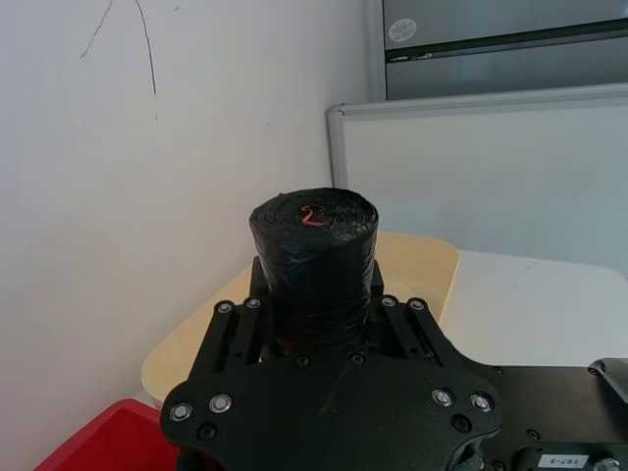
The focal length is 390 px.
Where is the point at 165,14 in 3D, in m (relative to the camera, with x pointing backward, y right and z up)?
(-0.386, -0.149, 0.225)

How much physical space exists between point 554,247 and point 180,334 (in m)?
0.630

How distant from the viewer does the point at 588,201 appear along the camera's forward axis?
2.055ft

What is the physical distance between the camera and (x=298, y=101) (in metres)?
0.636

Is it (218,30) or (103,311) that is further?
(218,30)

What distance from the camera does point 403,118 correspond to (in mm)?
688

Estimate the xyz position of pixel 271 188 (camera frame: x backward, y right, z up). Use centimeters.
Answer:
(-61.0, -6.6, 7.6)

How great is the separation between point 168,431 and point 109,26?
1.198ft

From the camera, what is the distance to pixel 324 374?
0.396 ft

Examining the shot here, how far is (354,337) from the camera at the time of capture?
0.153 metres

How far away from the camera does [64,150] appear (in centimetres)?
32.4

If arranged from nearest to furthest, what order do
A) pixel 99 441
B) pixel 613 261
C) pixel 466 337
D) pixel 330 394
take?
pixel 330 394
pixel 99 441
pixel 466 337
pixel 613 261

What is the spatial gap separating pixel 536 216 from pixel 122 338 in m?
0.659

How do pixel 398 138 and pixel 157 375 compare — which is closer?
pixel 157 375

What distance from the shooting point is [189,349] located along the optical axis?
0.425 m

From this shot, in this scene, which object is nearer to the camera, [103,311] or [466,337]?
[103,311]

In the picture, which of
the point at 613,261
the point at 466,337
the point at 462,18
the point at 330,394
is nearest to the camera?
the point at 330,394

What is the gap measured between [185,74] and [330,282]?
1.224 feet

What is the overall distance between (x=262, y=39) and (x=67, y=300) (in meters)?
0.405

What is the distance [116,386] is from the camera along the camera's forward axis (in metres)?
0.403

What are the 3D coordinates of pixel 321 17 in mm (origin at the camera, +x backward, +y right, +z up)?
(-659, 14, 378)

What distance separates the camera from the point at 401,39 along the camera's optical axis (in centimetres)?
87.8

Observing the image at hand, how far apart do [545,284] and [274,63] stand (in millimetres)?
535
